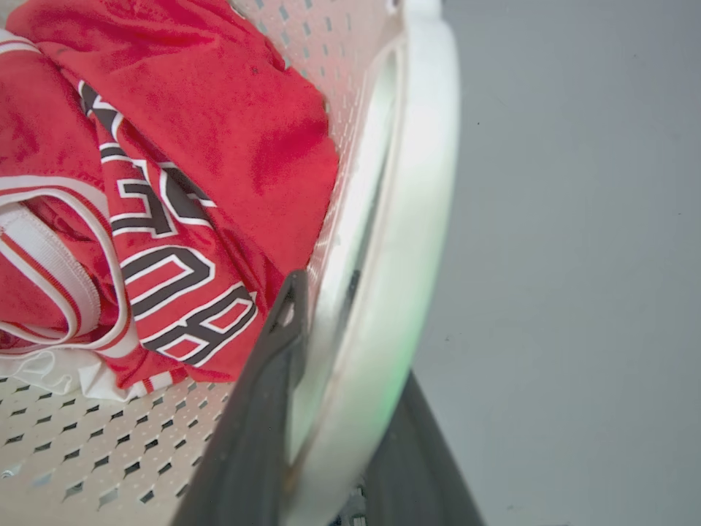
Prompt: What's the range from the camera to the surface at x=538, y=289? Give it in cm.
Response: 33.8cm

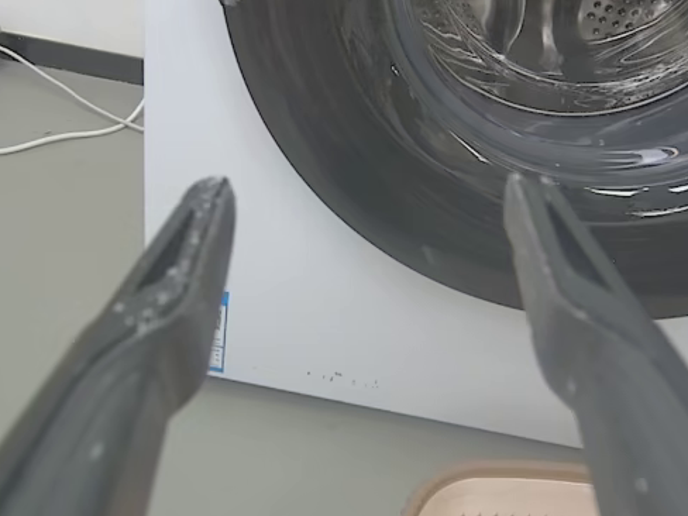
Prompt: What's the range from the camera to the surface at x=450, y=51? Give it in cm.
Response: 48.8cm

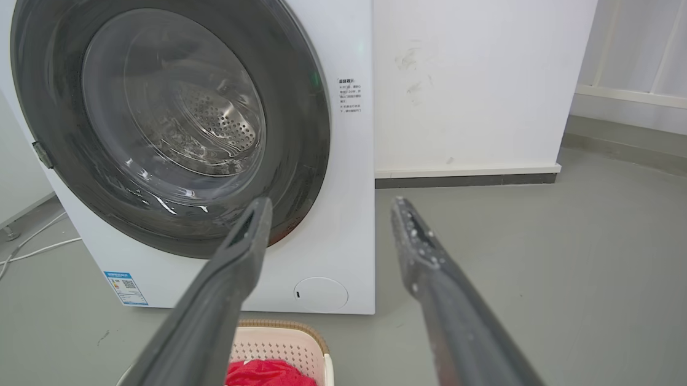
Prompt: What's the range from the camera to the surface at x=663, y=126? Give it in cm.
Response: 125.0cm

